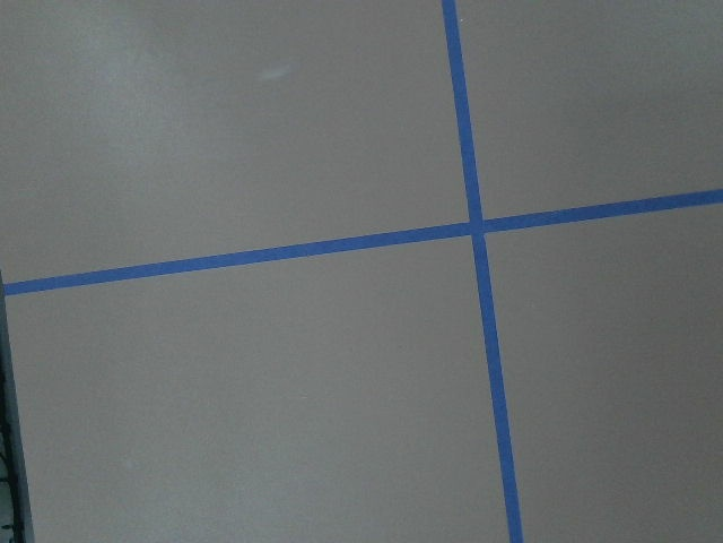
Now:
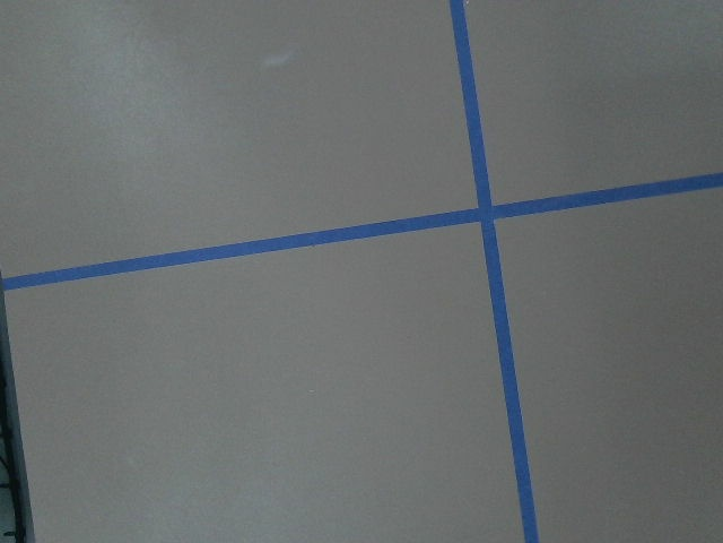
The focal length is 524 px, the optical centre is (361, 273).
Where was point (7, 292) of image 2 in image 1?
[7, 297]
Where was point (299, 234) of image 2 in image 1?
[295, 245]
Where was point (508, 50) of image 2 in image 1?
[501, 68]
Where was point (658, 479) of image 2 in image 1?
[638, 485]
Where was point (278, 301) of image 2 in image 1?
[273, 310]
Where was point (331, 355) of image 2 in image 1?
[325, 363]
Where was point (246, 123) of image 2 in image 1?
[244, 136]
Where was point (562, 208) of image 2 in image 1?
[550, 223]
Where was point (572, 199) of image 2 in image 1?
[560, 215]
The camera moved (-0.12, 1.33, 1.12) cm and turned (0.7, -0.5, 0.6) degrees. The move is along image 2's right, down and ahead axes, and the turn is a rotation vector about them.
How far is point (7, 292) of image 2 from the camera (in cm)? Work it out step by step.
Match in image 1: (7, 297)
Lens distortion: small
With the camera's turn undone = (7, 297) rotated by (-0.7, 0.5, -0.6) degrees = (14, 307)
Disparity in y = 307 - 292 = 15 px
Pixels from centre = 307 - 273 = 34 px
Depth = (focal length * move down - pixels from centre * move ahead) / disparity = (524 * 1.33 - 34 * 1.12) / 15 = (696.92 - 38.08) / 15 = 658.84 / 15 = 43.9 cm
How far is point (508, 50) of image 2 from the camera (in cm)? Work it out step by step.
Match in image 1: (501, 68)
Lens distortion: small
With the camera's turn undone = (501, 68) rotated by (-0.7, 0.5, -0.6) degrees = (503, 73)
Disparity in y = 73 - 50 = 23 px
Pixels from centre = 73 - 273 = -200 px
Depth = (focal length * move down - pixels from centre * move ahead) / disparity = (524 * 1.33 - (-200) * 1.12) / 23 = (696.92 - (-224)) / 23 = 920.92 / 23 = 40.0 cm
